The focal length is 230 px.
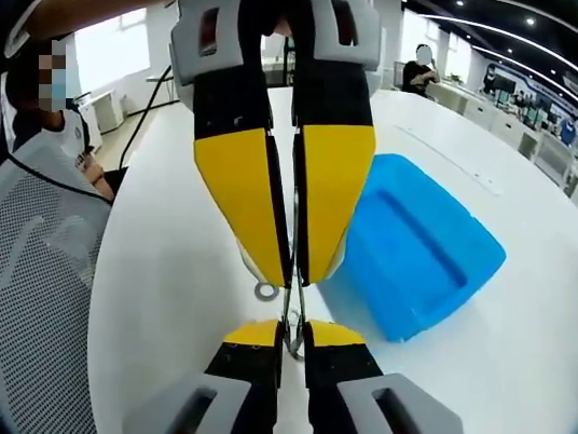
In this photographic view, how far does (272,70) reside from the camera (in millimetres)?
2001

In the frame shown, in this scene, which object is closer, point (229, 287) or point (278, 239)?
point (278, 239)

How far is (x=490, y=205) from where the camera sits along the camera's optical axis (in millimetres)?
254

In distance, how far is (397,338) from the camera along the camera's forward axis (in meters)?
0.12

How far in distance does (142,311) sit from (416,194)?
0.929ft

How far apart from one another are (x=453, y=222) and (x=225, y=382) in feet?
0.70

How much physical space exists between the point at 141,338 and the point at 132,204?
18.6 cm

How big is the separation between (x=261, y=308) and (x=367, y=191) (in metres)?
0.17

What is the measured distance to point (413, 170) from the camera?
0.21 m

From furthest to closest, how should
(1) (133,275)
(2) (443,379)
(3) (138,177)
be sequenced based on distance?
1. (3) (138,177)
2. (1) (133,275)
3. (2) (443,379)

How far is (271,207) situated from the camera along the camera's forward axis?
0.06 m

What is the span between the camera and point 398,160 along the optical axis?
0.23m

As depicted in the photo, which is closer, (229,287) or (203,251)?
(229,287)

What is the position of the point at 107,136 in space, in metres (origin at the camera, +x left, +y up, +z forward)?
(3.088, 1.358, 2.767)

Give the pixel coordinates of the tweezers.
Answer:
(292, 310)

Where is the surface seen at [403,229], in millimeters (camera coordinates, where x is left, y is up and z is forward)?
(-119, -13, 215)

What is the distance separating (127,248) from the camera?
19.5 centimetres

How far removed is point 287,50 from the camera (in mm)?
1609
